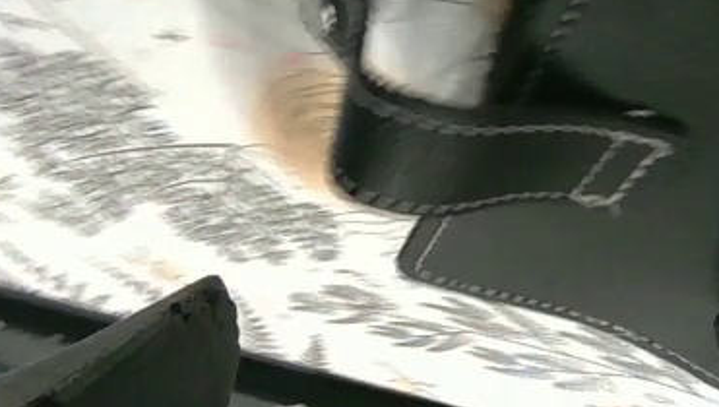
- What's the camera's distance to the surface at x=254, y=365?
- 0.275 meters
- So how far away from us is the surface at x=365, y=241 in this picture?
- 0.192 meters
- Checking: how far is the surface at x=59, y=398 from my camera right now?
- 0.096 meters
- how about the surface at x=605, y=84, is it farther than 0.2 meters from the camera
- No
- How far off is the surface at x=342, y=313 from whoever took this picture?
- 0.223 meters
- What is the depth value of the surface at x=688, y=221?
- 0.131 meters
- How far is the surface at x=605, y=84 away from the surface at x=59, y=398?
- 0.080 meters
